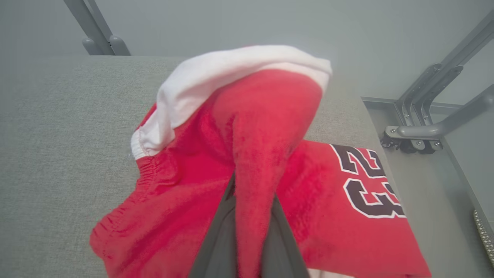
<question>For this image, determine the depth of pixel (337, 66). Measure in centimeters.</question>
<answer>54.4 cm</answer>
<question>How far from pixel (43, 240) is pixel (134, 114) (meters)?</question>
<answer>0.152 m</answer>
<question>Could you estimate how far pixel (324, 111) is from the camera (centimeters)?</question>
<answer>24.7 cm</answer>
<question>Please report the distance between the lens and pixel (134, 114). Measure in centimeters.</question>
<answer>23.9 cm</answer>
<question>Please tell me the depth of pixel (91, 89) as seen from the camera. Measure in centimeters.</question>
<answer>27.6 cm</answer>
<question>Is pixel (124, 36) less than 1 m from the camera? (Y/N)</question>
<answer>Y</answer>
